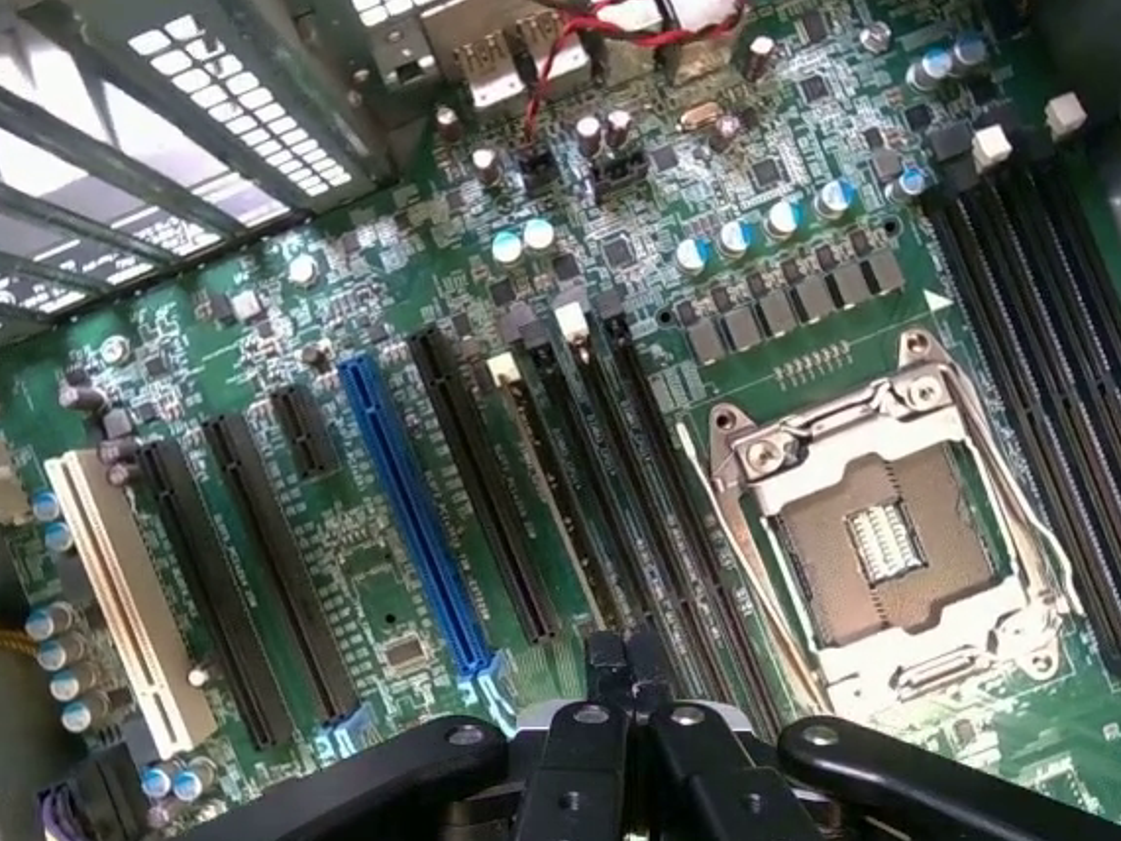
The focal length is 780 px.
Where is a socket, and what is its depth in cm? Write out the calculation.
Pixel: (878, 549)
Edges: (830, 400), (940, 686)
Size in the image = √((940 − 830)² + (686 − 400)²) = 306 px
Physical size ≈ 8.3 cm
Distance = focal length × physical size ÷ size in the image = 780 × 8.3 ÷ 306 = 21.2 cm
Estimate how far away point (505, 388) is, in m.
0.208
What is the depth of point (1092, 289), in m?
0.204
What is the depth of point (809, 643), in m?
0.208
